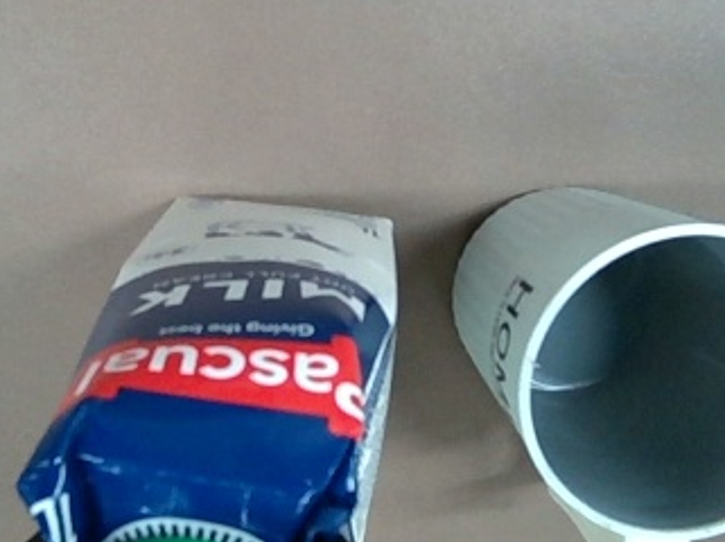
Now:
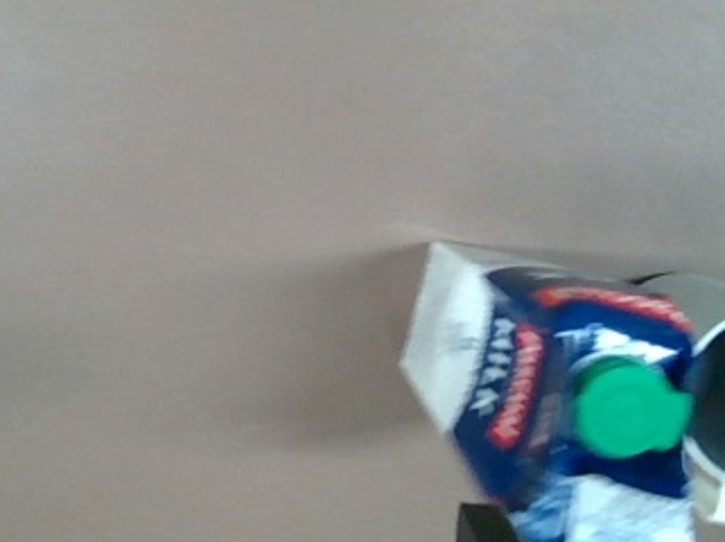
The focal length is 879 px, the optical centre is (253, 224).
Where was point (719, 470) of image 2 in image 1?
[614, 520]
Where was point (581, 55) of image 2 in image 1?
out of view
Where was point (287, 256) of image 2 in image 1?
out of view
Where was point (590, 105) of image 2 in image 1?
out of view
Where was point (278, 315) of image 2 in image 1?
out of view
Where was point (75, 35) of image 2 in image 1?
out of view
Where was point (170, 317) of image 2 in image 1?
out of view
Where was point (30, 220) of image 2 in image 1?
out of view
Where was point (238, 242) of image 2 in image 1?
out of view
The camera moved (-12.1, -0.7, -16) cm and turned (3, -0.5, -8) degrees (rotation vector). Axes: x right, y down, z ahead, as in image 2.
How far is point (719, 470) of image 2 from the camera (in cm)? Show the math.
Same point in image 1: (614, 520)
Lens distortion: small
Without the rotation = (614, 520) rotated by (-3, 0.5, 8) degrees = (581, 623)
Shift in y = 623 - 470 = 153 px
Pixels from centre = 623 - 224 = 399 px
Depth = (focal length * move down - pixels from centre * move ahead) / shift = (879 * (-0.7) - 399 * (-16)) / 153 = (-615.3 - (-6384)) / 153 = 5768.7 / 153 = 37.7 cm
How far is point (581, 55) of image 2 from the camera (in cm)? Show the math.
Same point in image 1: out of view, so can't triangulate
Estimated depth: about 45.3 cm
